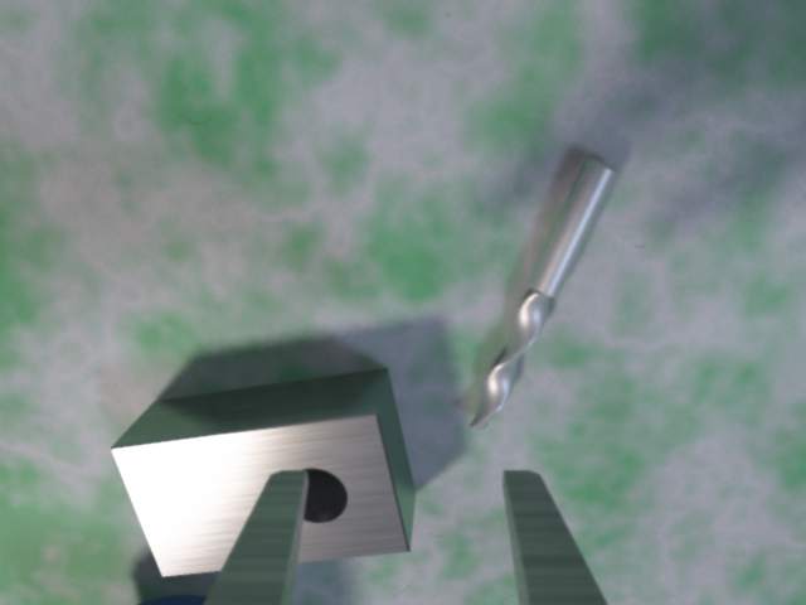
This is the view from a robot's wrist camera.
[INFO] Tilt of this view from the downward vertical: 20°
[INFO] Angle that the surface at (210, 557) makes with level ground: 0°
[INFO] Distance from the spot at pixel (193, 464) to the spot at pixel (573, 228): 11 cm
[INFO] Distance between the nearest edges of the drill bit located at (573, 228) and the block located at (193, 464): 2 cm
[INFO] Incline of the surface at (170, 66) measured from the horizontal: 0°
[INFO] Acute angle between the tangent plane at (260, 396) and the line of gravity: 0°
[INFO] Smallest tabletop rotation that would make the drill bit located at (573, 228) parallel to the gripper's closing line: 70°
